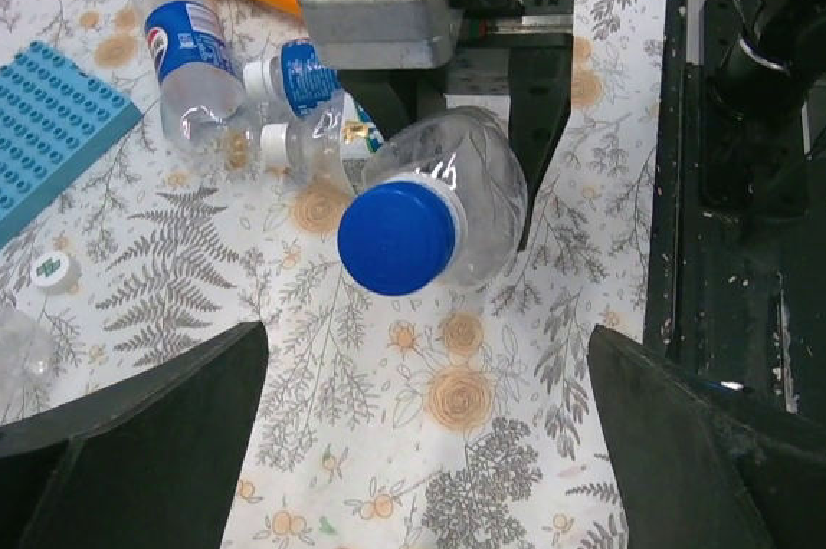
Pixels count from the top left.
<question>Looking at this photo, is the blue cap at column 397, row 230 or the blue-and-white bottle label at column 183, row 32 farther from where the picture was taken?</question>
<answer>blue-and-white bottle label</answer>
